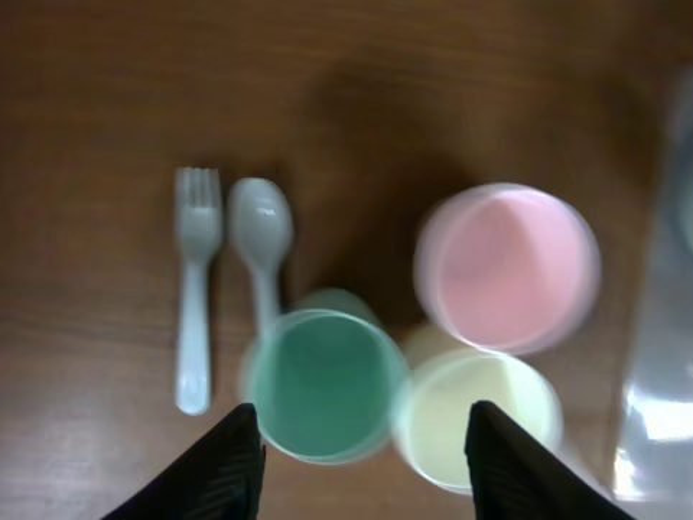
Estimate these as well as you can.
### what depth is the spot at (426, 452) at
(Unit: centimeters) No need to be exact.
24cm.

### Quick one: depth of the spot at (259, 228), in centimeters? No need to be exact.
29cm.

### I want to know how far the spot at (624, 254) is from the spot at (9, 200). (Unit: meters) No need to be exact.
0.39m.

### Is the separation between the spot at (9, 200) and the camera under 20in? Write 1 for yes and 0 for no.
1

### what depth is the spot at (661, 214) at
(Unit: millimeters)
285mm.

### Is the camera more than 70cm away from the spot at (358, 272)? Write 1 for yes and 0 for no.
0

